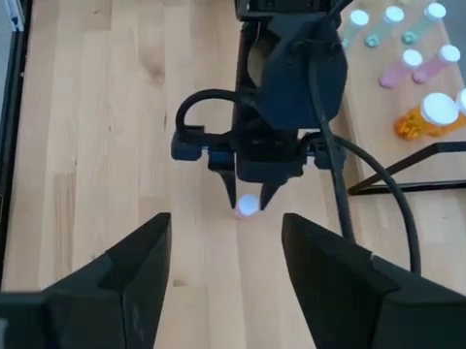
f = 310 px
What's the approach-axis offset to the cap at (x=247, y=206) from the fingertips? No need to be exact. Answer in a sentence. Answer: The gripper's remaining advance to be level with the cap at (x=247, y=206) is 11 in.
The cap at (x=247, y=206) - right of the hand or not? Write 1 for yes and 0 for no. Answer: 1
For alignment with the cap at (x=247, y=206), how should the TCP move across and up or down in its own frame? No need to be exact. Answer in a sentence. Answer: The in-plane displacement from the gripper axis to the cap at (x=247, y=206) amounts to 2 in to the right and 5 in down.
